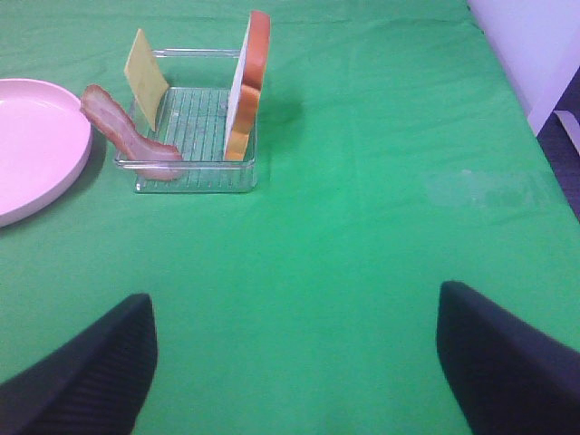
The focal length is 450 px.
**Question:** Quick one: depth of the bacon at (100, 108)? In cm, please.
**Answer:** About 41.7 centimetres.

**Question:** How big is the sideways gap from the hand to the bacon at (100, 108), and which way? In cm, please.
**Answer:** Left by 16.7 centimetres.

